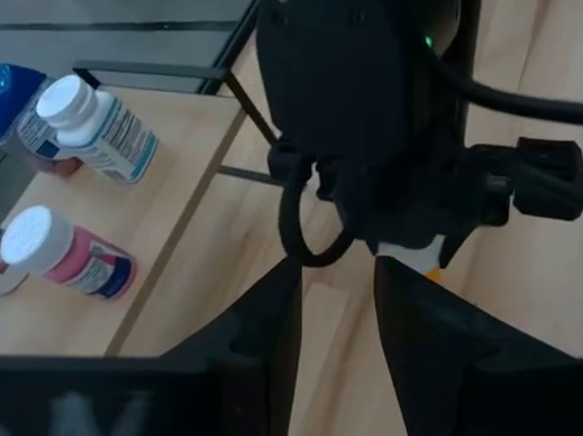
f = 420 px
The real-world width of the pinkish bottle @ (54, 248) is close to 37 millimetres.
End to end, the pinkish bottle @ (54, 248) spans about 85 millimetres.
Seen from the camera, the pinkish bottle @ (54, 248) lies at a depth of 252 millimetres.
